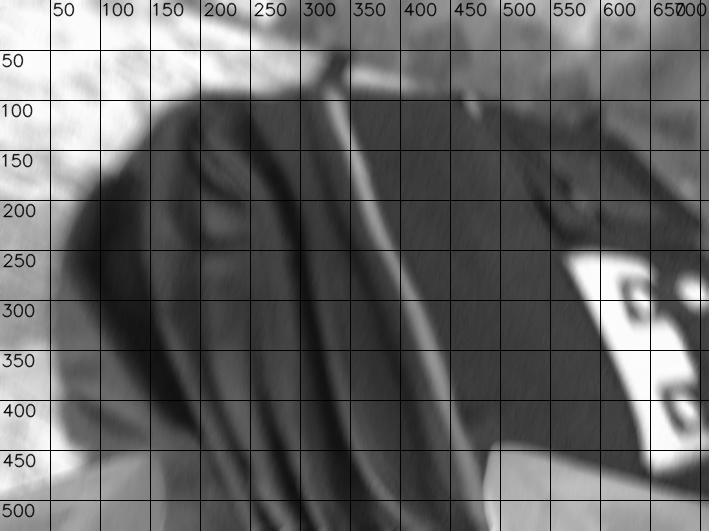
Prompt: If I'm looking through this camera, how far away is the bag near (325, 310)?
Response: Approximately 7.2 in.

